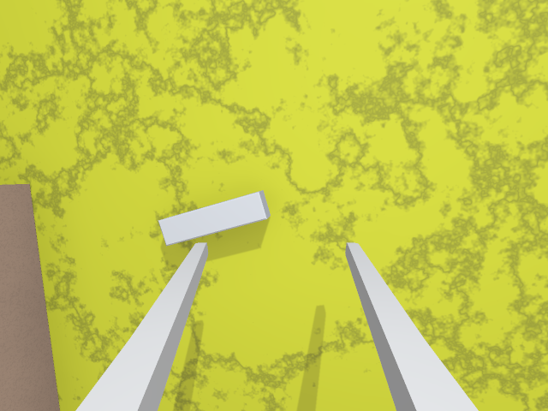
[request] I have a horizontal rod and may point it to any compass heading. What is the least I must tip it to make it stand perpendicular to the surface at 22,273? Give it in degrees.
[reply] 0 degrees
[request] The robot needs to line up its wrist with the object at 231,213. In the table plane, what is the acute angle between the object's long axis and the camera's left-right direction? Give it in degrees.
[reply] 16 degrees
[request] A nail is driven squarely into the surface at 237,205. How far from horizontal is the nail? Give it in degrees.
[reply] 90 degrees
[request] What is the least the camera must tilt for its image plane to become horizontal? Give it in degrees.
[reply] 11 degrees
